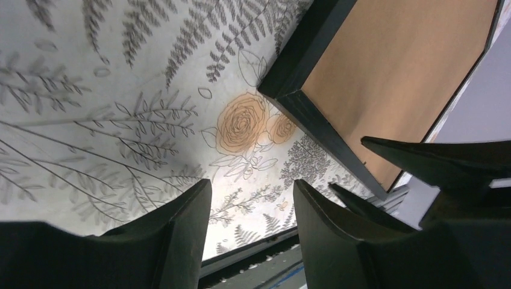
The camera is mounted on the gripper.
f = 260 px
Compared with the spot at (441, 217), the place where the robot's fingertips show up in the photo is higher.
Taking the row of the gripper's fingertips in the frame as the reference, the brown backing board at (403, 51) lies above it.
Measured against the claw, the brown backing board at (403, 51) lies right.
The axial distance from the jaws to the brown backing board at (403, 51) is 14.1cm.
